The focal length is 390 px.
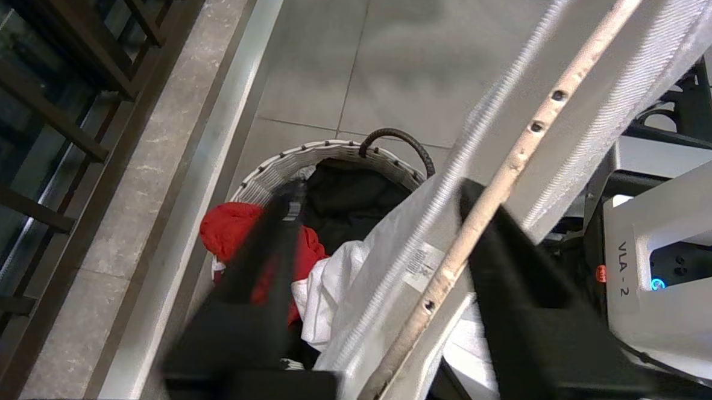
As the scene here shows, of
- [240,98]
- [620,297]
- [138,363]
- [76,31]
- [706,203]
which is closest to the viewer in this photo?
[706,203]

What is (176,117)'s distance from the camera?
0.78 metres

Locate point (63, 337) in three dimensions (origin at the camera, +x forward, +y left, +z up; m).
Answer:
(0.610, 0.474, -0.222)

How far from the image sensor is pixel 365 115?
1.13 metres

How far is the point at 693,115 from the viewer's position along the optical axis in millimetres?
572

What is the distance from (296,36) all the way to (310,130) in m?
0.36

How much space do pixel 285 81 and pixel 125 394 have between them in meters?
0.89

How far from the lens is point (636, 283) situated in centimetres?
43.3

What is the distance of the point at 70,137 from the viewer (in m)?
0.60

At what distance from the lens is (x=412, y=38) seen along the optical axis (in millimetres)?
1249

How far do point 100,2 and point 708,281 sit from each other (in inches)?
36.69

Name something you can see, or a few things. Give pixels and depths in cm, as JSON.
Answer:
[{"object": "round patterned-rim laundry basket", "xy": [334, 155], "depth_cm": 69.0}]

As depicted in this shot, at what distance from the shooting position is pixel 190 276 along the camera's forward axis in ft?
2.91

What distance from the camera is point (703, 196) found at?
0.36 m

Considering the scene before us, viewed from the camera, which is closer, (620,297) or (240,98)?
(620,297)

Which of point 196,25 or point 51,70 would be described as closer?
point 51,70

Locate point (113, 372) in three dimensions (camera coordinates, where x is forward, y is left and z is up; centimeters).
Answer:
(67.2, 43.1, -30.7)

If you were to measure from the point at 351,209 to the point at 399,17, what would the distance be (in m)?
0.90
